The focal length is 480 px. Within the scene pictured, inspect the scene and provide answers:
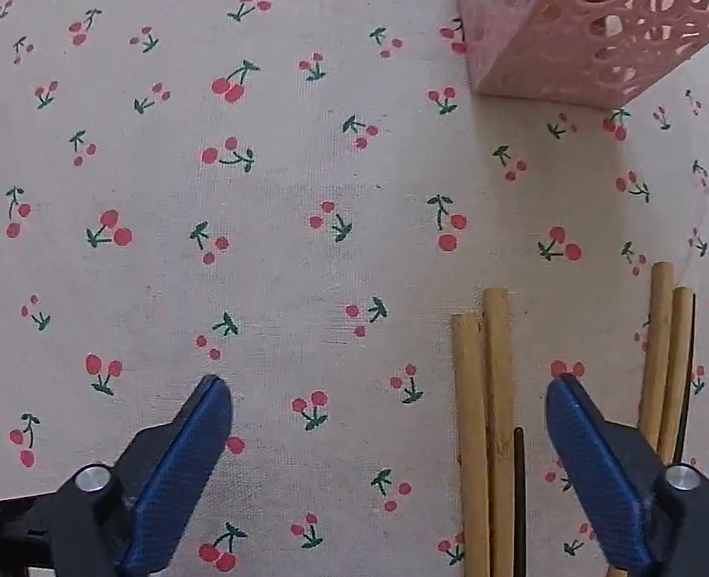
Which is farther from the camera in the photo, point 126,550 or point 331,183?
point 331,183

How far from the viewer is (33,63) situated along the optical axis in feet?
0.47

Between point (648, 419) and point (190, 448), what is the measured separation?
15.1cm

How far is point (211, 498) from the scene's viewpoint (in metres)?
0.13

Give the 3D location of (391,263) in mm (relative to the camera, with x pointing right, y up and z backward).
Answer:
(12, 8, -149)

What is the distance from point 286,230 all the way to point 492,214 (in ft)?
0.22

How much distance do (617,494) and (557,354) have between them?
8.3cm

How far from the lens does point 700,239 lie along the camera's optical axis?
164mm

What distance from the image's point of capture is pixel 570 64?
0.13 m

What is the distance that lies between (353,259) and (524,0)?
0.09 meters

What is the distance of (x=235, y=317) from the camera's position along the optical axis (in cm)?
14.2

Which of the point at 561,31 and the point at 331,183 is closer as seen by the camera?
the point at 561,31

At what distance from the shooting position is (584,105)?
16.5cm

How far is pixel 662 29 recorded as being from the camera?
0.11 meters

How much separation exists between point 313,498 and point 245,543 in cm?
2.7

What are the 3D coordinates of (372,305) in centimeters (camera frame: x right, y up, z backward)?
(0.5, -0.5, -14.7)

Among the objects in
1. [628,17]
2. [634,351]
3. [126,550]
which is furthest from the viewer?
[634,351]

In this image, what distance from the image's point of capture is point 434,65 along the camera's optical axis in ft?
0.53

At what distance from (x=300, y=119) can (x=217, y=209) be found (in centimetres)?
4.1

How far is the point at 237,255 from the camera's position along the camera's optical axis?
0.14 metres

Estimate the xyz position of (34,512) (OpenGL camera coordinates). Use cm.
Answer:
(-5.7, -4.0, -6.4)

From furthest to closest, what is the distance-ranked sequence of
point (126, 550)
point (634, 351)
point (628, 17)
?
1. point (634, 351)
2. point (628, 17)
3. point (126, 550)
